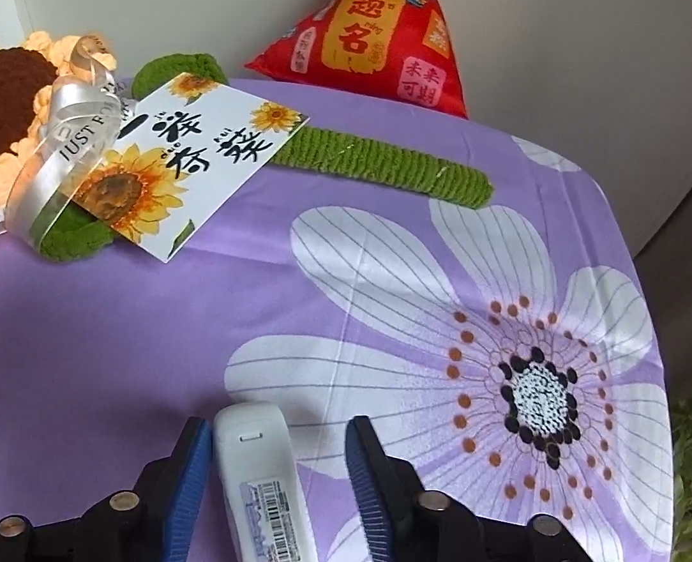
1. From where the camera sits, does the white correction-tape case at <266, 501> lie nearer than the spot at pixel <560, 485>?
yep
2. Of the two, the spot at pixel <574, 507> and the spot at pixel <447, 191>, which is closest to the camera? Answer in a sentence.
That's the spot at pixel <574, 507>.
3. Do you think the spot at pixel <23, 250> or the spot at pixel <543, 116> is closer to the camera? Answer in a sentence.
The spot at pixel <23, 250> is in front.
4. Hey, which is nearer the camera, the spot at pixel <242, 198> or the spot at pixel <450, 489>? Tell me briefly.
The spot at pixel <450, 489>.
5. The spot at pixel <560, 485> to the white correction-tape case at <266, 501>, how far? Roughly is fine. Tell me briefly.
Best guess: 12 cm.
